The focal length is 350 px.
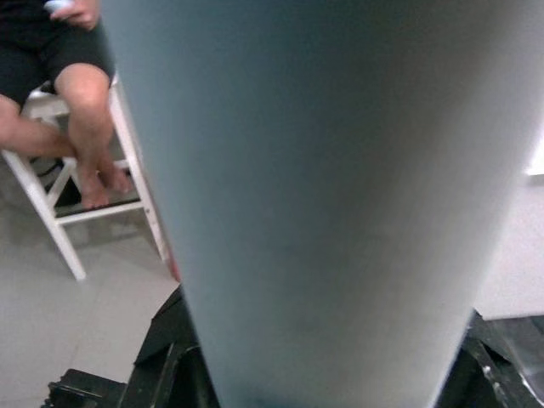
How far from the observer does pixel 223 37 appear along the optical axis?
0.037 m

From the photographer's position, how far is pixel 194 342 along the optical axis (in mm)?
63

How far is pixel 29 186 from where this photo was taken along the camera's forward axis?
3.299 feet

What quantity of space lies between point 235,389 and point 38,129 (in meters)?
1.074

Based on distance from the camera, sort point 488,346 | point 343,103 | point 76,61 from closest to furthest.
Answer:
point 343,103 → point 488,346 → point 76,61

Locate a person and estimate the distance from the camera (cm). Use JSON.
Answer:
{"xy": [76, 76], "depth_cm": 91.0}

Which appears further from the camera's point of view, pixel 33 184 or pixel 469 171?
pixel 33 184

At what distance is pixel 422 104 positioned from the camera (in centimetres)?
3.8

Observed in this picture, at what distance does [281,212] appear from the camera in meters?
0.045

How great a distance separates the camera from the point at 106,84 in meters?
0.950

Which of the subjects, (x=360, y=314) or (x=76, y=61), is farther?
(x=76, y=61)

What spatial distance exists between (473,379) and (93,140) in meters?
1.142

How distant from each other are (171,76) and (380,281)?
1.57 inches

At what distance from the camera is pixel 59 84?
91.3 centimetres

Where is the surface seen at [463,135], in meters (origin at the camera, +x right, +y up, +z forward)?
(0.023, 0.008, 0.041)

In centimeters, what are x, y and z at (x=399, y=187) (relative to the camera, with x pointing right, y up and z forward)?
(1.6, 0.2, 4.3)

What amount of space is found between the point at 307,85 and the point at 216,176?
0.017 m

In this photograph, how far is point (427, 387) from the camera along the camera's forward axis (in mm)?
62
